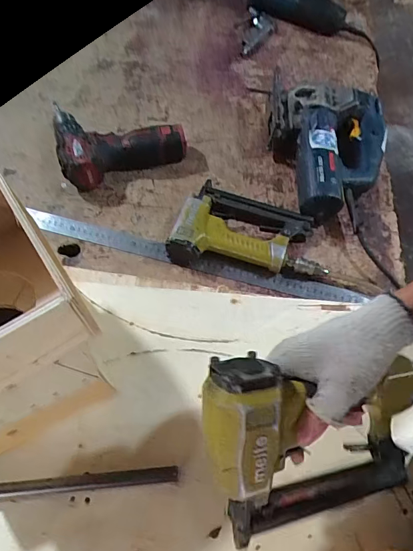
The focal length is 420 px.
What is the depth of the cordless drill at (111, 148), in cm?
73.1
